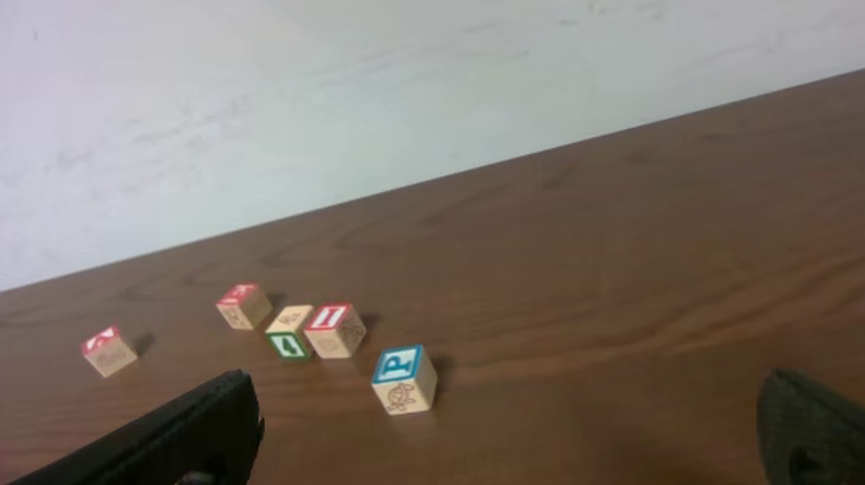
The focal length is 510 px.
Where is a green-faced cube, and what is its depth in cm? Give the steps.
Pixel: (285, 333)
Edges: (289, 307), (289, 358)
Apparent size = 358 - 307 = 51 px
Actual size ≈ 4.0 cm
Depth = focal length · actual size / apparent size = 510 · 4.0 / 51 = 40.0 cm
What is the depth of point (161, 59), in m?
0.607
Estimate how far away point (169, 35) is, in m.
0.593
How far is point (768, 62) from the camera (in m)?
0.571
